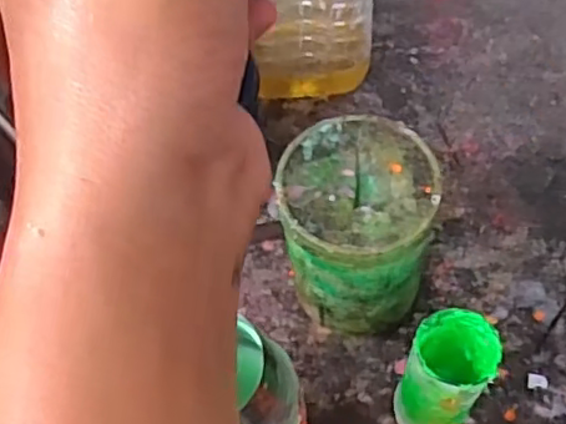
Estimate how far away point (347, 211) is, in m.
0.61
